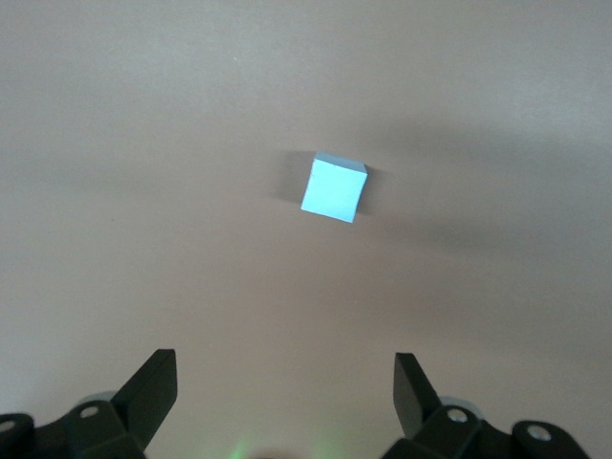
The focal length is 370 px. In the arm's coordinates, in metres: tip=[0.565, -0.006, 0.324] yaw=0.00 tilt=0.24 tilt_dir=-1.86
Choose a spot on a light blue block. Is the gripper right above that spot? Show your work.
Light blue block: pixel (337, 181)
Going straight down, the gripper lands at: (315, 213)
Error right in the picture ≈ 0.024 m
Error up in the picture ≈ 0.037 m
Picture right, in the arm's axes = (cos(yaw), sin(yaw)) = (cos(0.00), sin(0.00)) = (1.000, 0.000)
Picture up, in the arm's axes = (-sin(yaw), cos(yaw)) = (0.000, 1.000)
Move = error right × picture right + error up × picture up = 0.024 × (1.000, 0.000) + 0.037 × (0.000, 1.000) = (0.024, 0.037) m
Goal = tip + move = (0.565, -0.006) + (0.024, 0.037) = (0.589, 0.031) m
Length of the move = √(0.024² + 0.037²) = 0.044 m
Lined up (within 0.02 m)? 0.044 ≥ 0.02, so no
